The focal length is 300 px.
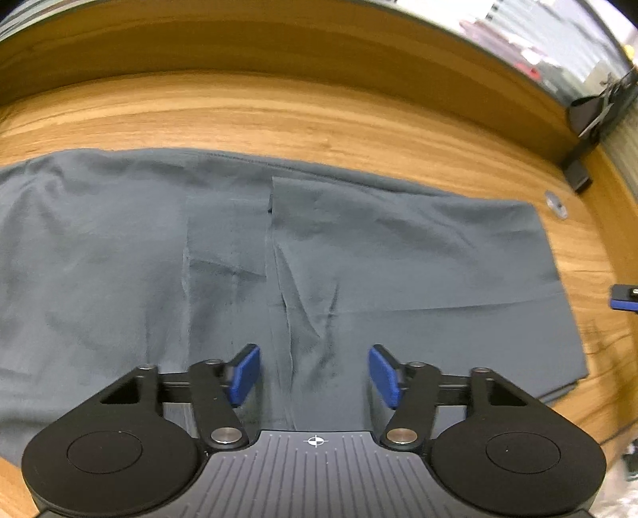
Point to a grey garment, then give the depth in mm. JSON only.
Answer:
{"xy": [399, 255], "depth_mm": 228}

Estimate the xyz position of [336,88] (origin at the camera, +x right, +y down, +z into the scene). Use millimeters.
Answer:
(28, -236, 334)

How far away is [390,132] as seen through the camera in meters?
0.312

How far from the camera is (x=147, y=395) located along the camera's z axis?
0.073 meters

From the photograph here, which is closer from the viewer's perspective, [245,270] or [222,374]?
[222,374]

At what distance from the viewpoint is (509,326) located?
0.730 ft

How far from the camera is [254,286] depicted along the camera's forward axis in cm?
18.9

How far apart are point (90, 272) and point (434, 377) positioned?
0.214 m

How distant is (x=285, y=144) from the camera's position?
26.1cm

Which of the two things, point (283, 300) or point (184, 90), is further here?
point (184, 90)

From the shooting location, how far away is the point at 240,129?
0.851 ft

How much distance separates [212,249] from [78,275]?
0.105 meters

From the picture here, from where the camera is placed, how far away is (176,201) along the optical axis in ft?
0.678

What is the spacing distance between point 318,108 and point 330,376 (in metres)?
0.279

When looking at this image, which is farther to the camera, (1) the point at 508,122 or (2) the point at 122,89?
(1) the point at 508,122

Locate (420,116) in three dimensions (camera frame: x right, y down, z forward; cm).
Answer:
(14.3, -21.0, 35.0)

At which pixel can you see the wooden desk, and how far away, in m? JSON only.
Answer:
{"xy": [319, 116], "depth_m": 0.295}

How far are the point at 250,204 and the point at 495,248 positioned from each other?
235mm

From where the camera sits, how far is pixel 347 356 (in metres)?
0.181
